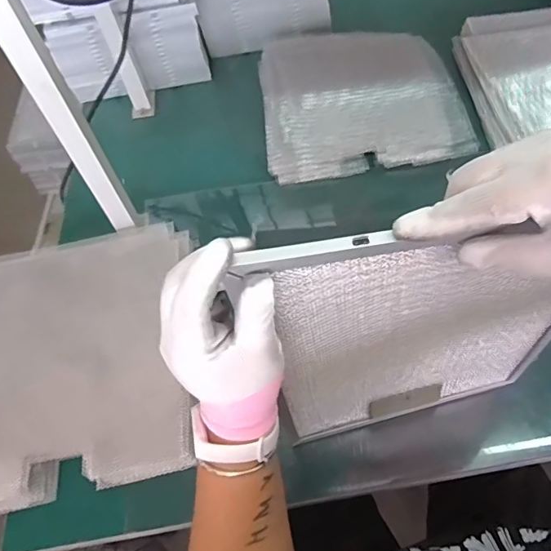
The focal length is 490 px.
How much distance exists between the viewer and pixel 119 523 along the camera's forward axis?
21.90 inches

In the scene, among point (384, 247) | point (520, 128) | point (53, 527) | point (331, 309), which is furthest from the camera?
point (520, 128)

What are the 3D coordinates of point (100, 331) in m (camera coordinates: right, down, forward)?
(-0.204, 0.070, 0.620)

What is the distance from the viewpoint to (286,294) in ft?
1.081

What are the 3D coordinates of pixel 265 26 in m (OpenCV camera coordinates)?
(-0.008, -0.489, 1.014)

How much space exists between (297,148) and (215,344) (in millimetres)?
530

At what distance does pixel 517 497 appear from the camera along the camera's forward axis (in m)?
0.634

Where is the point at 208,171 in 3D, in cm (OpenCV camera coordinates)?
(-13.1, -21.9, 109.2)

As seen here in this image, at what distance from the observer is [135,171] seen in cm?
105.8

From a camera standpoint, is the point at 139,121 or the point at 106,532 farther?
the point at 139,121

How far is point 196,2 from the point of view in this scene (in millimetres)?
958

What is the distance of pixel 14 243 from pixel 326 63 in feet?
4.834

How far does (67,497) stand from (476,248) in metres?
0.534

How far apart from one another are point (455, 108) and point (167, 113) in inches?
22.14

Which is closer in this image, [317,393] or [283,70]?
[317,393]

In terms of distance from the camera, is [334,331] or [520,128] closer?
[334,331]

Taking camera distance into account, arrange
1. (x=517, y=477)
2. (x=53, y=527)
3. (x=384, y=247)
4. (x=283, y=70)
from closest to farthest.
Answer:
1. (x=384, y=247)
2. (x=53, y=527)
3. (x=517, y=477)
4. (x=283, y=70)

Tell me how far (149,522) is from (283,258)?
1.400 feet

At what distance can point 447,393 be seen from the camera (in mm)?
547

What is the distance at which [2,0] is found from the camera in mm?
515

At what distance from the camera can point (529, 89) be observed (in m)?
0.761

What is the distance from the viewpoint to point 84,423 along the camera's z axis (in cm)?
57.5

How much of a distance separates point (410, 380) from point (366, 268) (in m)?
0.238
